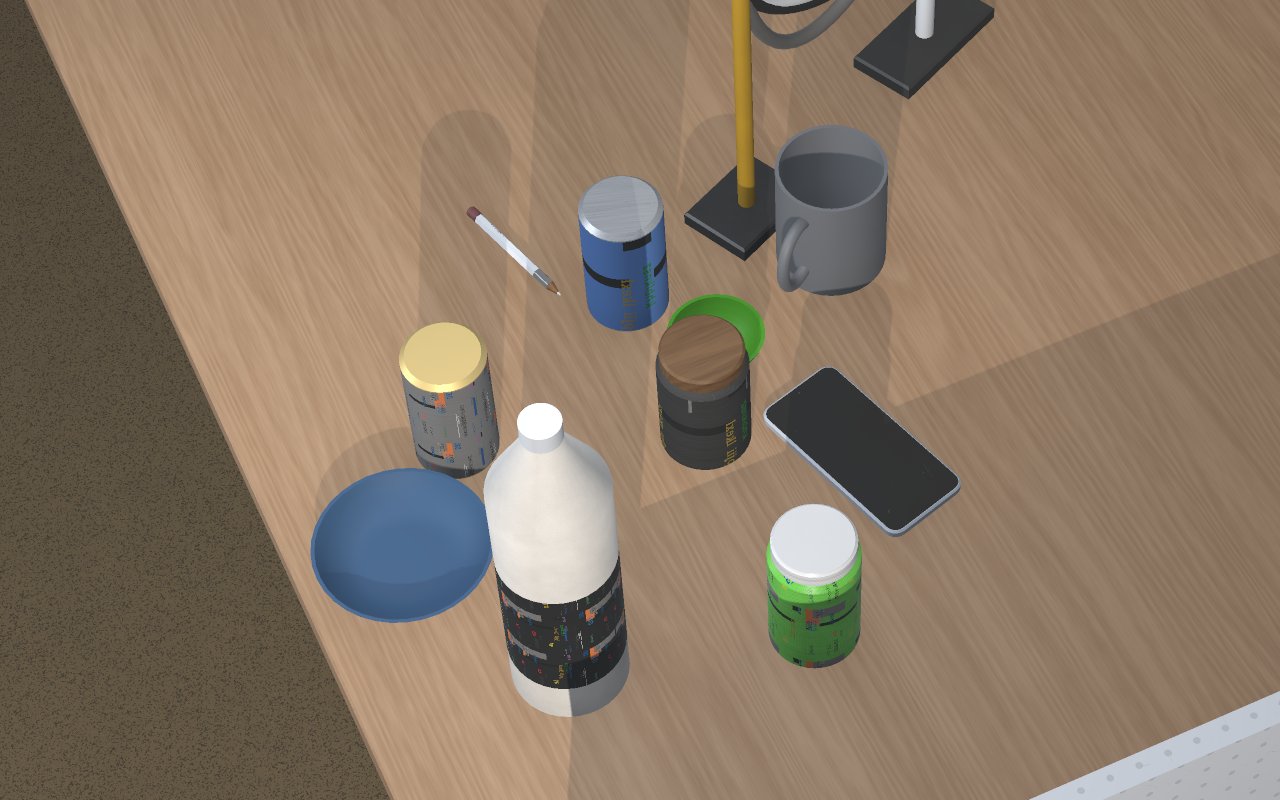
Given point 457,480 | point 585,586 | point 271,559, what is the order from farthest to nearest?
1. point 271,559
2. point 457,480
3. point 585,586

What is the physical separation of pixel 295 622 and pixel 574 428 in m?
0.954

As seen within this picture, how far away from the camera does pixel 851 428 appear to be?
2.414 metres

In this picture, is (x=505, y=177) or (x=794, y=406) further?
(x=505, y=177)

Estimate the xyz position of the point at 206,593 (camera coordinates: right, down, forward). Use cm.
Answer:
(-46.2, 20.6, 333.8)

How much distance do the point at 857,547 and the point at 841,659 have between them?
120mm

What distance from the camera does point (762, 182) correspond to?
8.375ft

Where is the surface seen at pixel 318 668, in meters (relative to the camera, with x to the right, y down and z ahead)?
(-0.337, 0.281, 3.277)

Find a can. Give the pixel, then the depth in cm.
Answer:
[450, 399], 232.4 cm

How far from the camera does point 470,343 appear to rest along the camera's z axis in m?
2.336

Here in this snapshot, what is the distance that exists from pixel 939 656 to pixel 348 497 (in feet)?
1.522

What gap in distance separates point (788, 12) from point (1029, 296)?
302 mm

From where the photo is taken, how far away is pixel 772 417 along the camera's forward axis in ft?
7.950

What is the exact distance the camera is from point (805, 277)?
2480mm

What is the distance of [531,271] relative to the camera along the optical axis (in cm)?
252.0

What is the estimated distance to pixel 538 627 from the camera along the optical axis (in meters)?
2.189

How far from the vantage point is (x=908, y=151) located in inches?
101.75

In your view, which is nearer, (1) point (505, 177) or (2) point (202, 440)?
(1) point (505, 177)
